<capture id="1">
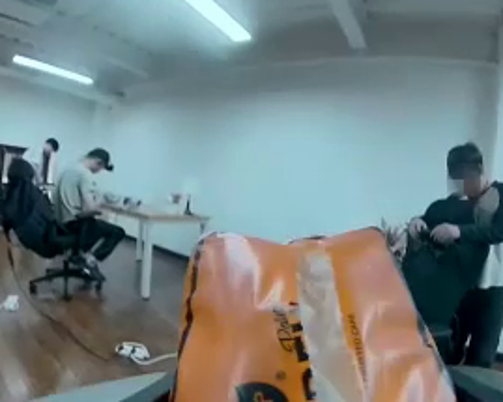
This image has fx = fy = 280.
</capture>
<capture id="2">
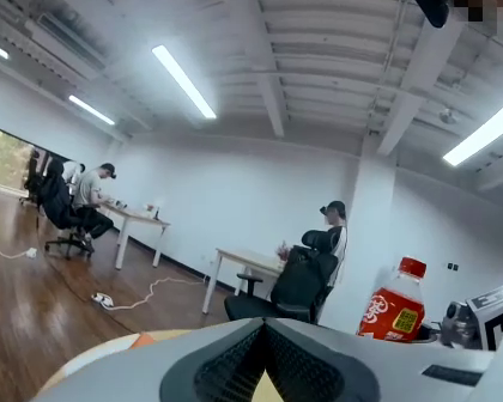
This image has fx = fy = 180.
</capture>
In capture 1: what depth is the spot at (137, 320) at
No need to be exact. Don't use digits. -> Seven feet.
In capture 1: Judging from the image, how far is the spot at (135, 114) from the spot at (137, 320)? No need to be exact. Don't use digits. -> Ten feet.
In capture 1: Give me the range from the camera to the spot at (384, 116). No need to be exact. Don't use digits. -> Eight feet.
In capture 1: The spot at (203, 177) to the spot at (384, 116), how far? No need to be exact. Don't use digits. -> Seven feet.
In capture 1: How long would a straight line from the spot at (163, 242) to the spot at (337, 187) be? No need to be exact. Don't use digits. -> Eight feet.
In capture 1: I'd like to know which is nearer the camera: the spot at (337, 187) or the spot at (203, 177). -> The spot at (337, 187).
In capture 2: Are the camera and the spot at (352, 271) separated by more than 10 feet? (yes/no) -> No.
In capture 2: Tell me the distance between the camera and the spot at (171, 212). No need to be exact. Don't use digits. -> Eleven feet.
